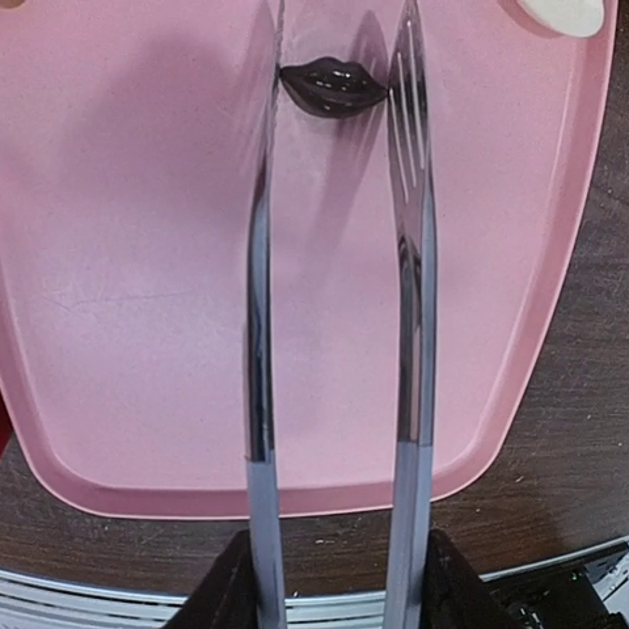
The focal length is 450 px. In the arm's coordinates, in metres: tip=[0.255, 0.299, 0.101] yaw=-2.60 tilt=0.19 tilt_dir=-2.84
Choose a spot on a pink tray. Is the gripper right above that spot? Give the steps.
Pink tray: pixel (106, 114)
Spot straight below the gripper: (295, 356)
Gap right in the image ≈ -0.055 m
Gap up in the image ≈ 0.094 m
Image right, in the arm's axes = (cos(yaw), sin(yaw)) = (cos(-2.60), sin(-2.60)) = (-0.857, -0.516)
Image up, in the arm's axes = (-sin(yaw), cos(yaw)) = (0.516, -0.857)
Move = gap right × image right + gap up × image up = -0.055 × (-0.857, -0.516) + 0.094 × (0.516, -0.857) = (0.096, -0.052) m
Goal = tip + move = (0.255, 0.299) + (0.096, -0.052) = (0.351, 0.247) m
Length of the move = √(0.096² + (-0.052)²) = 0.109 m
Lined up (within 0.02 m)? 0.109 ≥ 0.02, so no
